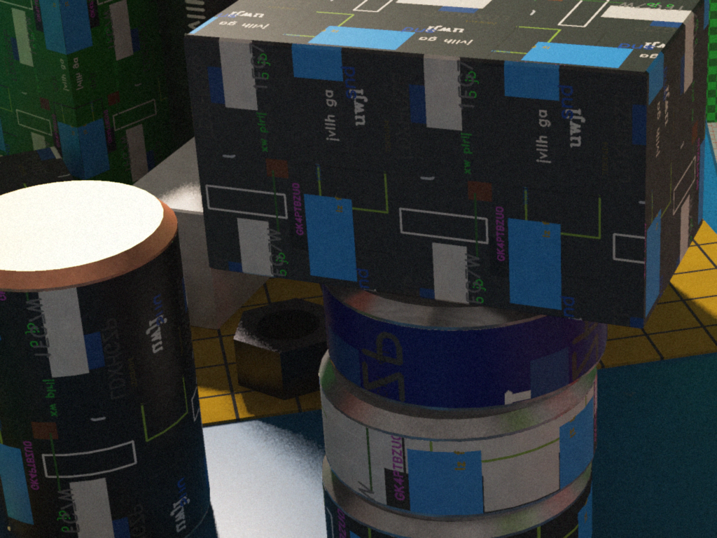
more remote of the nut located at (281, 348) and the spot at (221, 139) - The nut located at (281, 348).
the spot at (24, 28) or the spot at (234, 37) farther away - The spot at (24, 28).
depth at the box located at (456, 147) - 449 millimeters.
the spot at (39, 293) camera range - 494 millimeters.
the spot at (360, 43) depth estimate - 453 millimeters.
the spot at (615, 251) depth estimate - 444 millimeters.
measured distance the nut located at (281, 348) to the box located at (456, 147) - 196 millimeters.
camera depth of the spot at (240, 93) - 469 millimeters.
